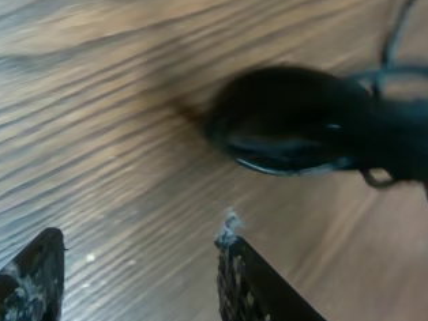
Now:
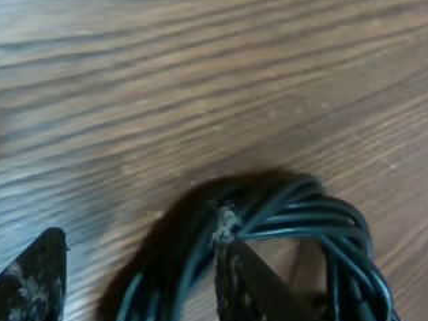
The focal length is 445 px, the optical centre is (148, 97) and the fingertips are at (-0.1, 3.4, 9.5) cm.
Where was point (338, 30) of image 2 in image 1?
[224, 63]
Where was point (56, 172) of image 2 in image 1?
out of view
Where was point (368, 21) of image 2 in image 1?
[249, 50]
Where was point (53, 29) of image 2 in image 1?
out of view
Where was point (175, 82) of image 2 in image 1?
[81, 136]
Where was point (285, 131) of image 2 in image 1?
[195, 158]
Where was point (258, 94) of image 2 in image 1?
[162, 131]
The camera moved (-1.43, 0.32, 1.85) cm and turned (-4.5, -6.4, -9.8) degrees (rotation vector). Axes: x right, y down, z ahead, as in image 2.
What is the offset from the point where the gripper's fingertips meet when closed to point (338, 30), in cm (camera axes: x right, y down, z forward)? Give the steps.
Match in image 1: (224, 63)
Lens distortion: small
Without the rotation = (224, 63) rotated by (4.5, 6.4, 9.8) degrees = (285, 45)
Disparity in x = 285 - 338 = -53 px
Pixels from centre = 285 - 148 = 137 px
Depth = (focal length × move right - pixels from centre × move ahead) / disparity = (445 × (-1.43) - 137 × 1.85) / (-53) = (-636.35 - 253.45) / (-53) = -889.8 / (-53) = 16.8 cm
Right of the camera = (x - centre x) × depth / focal length = (338 - 148) × 16.8 / 445 = 7.2 cm
Down from the camera = (y - centre y) × depth / focal length = (30 - 97) × 16.8 / 445 = -2.5 cm
Offset = (right, down, depth) - fingertips = (7.2, -2.5, 16.8) - (-0.1, 3.4, 9.5) = (7.3, -5.9, 7.3) cm
Would closing now pinch that exact spot? no
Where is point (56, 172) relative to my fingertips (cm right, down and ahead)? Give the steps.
Match in image 1: out of view, so can't triangulate
Depth ≈ 12.1 cm
Right of the camera = (x - centre x) × depth / focal length = (56 - 148) × 12.1 / 445 = -2.5 cm
Down from the camera = (y - centre y) × depth / focal length = (172 - 97) × 12.1 / 445 = 2.0 cm
Offset = (right, down, depth) - fingertips = (-2.5, 2.0, 12.1) - (-0.1, 3.4, 9.5) = (-2.4, -1.4, 2.6) cm
Would closing now pinch that exact spot? no
